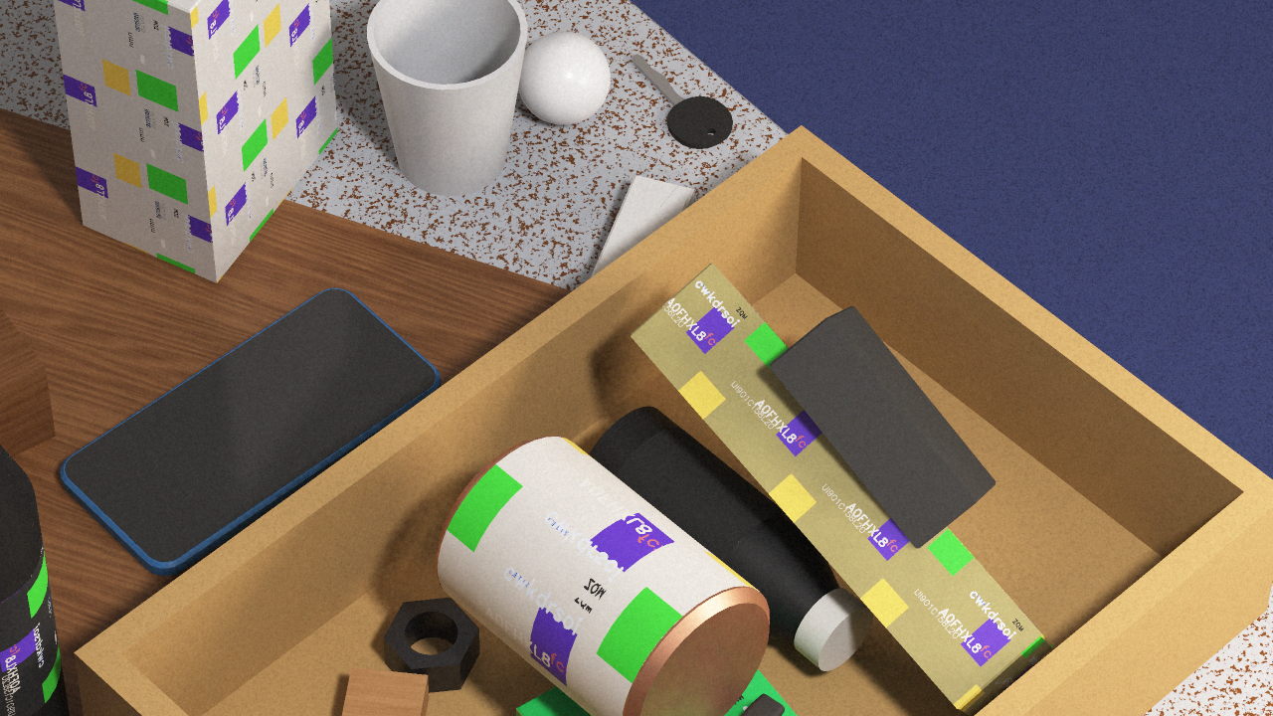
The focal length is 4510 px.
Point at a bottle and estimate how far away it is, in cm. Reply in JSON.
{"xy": [738, 532], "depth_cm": 172.5}
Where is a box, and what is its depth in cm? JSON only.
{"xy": [883, 425], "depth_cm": 168.2}
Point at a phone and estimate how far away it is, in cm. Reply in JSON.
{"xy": [248, 431], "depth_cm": 180.6}
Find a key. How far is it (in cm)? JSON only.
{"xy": [690, 112], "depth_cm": 192.6}
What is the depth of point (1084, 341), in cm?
175.3
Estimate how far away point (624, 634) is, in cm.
162.0
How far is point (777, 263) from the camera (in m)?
1.85
